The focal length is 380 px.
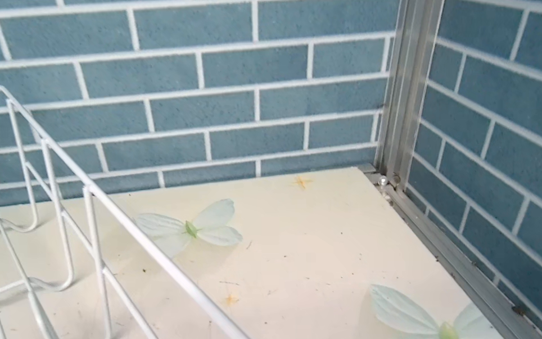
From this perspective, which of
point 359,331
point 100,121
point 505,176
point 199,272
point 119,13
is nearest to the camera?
point 359,331

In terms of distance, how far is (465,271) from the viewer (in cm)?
36.8

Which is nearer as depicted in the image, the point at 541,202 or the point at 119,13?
the point at 541,202

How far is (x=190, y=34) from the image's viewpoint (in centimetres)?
42.9

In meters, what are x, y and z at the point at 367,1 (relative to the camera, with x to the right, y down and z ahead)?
(0.104, -0.165, 0.461)

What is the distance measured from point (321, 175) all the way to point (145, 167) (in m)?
0.217

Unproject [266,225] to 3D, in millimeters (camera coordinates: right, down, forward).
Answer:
(-4, 55, 376)

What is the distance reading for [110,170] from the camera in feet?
1.523

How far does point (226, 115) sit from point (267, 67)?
0.069 meters

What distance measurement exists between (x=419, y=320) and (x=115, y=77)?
0.373m

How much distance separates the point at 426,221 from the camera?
1.497ft

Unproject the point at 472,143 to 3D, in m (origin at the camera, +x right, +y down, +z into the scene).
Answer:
(0.200, -0.021, 0.401)

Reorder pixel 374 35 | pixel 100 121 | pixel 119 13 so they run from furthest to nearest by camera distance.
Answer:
pixel 374 35 > pixel 100 121 > pixel 119 13

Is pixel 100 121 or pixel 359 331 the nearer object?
pixel 359 331

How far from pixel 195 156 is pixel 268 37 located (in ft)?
0.500

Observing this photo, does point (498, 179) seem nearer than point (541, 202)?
No

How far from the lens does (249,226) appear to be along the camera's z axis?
376 millimetres

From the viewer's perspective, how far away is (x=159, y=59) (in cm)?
43.1

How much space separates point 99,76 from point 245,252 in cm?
24.3

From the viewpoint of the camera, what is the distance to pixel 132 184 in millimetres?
479

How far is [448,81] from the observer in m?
0.437

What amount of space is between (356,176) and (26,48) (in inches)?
14.76

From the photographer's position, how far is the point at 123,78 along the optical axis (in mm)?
429
